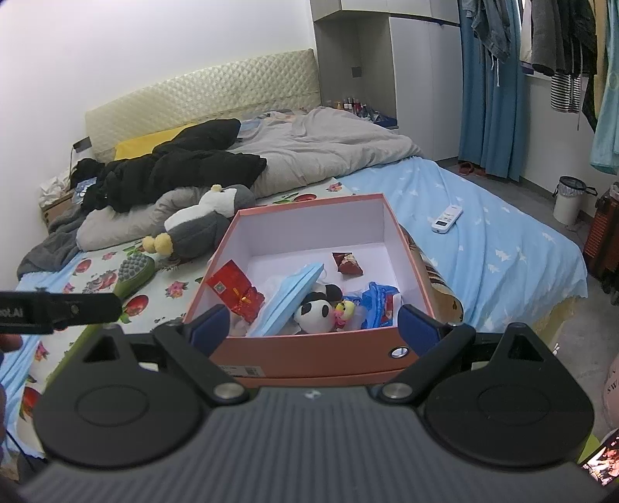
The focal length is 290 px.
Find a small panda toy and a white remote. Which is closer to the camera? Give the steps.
Small panda toy: at (314, 315), depth: about 40.4 cm
White remote: at (450, 215), depth: about 66.0 cm
Comparison: 40.4 < 66.0
Closer: small panda toy
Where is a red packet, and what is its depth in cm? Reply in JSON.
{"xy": [231, 283], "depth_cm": 43.2}
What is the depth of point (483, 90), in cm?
180.6
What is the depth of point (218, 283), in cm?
42.2
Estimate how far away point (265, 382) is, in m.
0.349
